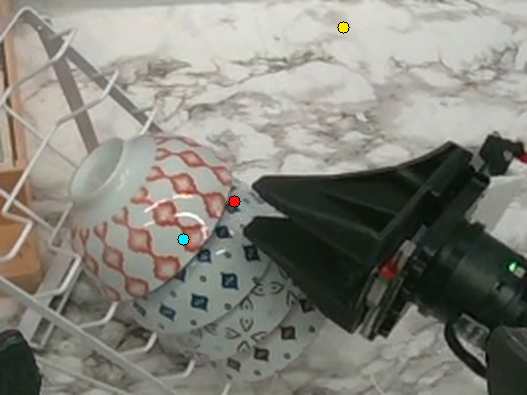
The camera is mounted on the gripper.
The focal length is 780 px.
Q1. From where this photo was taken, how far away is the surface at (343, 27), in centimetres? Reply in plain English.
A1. Looks like 80.3 cm.

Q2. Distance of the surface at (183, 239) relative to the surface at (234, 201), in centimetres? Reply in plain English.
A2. About 5.1 cm, straight-line.

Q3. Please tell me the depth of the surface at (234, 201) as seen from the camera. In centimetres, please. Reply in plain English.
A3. It's roughly 48.5 cm from the lens.

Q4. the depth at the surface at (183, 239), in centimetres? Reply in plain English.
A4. It's about 44.8 cm away.

